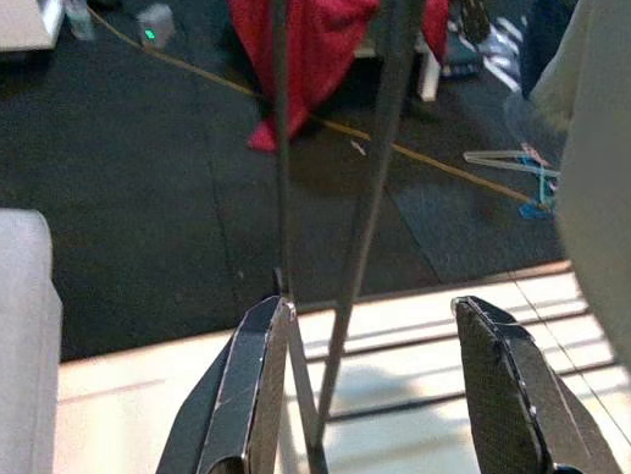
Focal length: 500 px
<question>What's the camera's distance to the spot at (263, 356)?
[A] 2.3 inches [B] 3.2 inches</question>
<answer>B</answer>
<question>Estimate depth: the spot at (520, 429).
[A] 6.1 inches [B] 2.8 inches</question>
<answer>B</answer>
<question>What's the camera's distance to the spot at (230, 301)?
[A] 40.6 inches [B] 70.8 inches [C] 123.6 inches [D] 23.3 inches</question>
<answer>A</answer>
